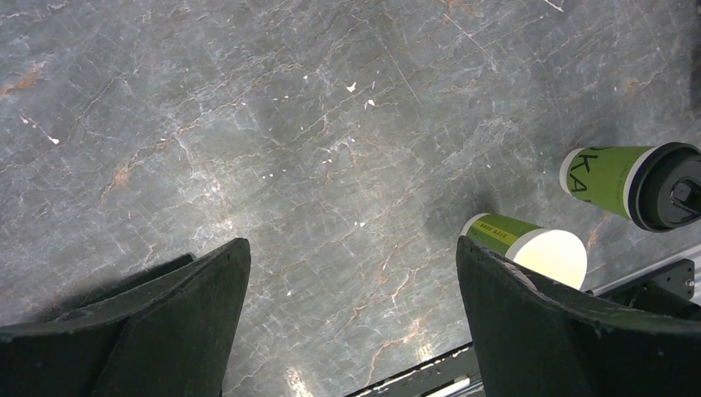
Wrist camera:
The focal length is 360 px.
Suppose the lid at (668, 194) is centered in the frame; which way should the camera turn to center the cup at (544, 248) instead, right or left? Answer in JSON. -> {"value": "left"}
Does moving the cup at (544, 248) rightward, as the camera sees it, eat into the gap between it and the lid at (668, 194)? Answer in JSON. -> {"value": "yes"}
